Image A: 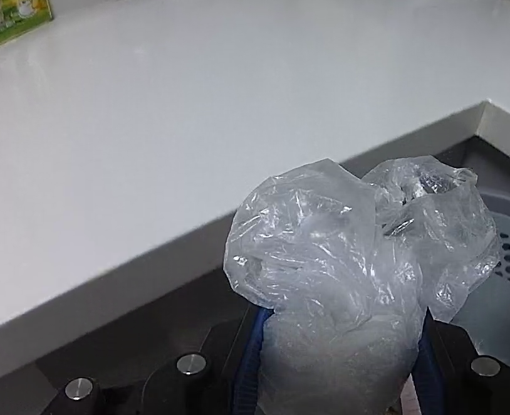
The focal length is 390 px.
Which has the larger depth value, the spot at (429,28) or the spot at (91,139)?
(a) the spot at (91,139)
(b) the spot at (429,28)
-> (b)
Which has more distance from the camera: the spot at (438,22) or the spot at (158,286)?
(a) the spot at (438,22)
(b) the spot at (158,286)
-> (a)
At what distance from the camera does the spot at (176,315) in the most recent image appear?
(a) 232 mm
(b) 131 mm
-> (a)
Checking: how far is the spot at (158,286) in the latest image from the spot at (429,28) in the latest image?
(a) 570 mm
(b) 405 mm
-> (b)
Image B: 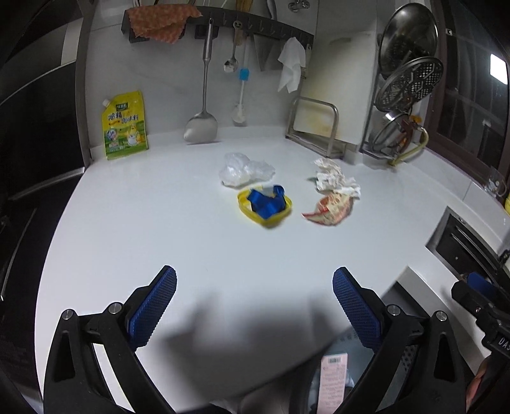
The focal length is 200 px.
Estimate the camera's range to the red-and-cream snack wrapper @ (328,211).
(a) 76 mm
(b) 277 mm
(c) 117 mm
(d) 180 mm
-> (b)
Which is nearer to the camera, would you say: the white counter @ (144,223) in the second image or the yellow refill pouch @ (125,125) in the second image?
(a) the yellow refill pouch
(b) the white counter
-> (b)
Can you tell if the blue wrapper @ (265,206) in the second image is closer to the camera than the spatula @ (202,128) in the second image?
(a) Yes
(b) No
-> (a)
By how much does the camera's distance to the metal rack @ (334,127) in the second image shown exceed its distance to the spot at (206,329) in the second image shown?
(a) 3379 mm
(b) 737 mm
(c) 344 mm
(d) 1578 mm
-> (c)
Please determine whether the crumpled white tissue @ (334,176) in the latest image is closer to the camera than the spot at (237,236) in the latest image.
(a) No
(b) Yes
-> (a)
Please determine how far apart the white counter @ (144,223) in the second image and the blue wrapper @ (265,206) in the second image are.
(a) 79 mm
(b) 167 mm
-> (b)
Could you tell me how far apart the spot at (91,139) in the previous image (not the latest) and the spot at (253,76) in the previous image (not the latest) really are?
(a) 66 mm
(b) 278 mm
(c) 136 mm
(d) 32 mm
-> (c)
